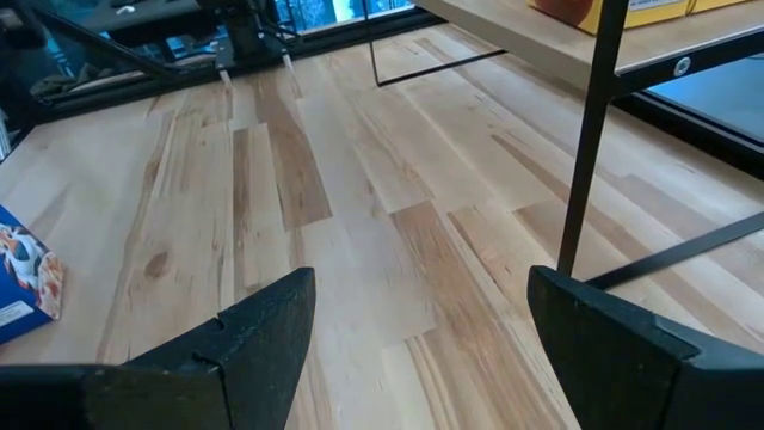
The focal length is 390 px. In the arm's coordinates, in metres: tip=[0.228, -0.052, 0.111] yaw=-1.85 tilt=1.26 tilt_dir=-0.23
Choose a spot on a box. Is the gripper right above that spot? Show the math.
Box: pixel (32, 270)
Spot straight below the gripper: below the picture
Error right in the picture: about -0.297 m
Error up in the picture: about 0.125 m
Picture right, in the arm's axes = (cos(yaw), sin(yaw)) = (cos(-1.85), sin(-1.85)) = (-0.276, -0.961)
Picture up, in the arm's axes = (-sin(yaw), cos(yaw)) = (0.961, -0.276)
Move = error right * picture right + error up * picture up = -0.297 * (-0.276, -0.961) + 0.125 * (0.961, -0.276) = (0.202, 0.251) m
Goal = tip + move = (0.228, -0.052) + (0.202, 0.251) = (0.430, 0.199) m
Length of the move = sqrt(0.202^2 + 0.251^2) = 0.322 m
Lined up (within 0.02 m)? 0.322 >= 0.02, so no
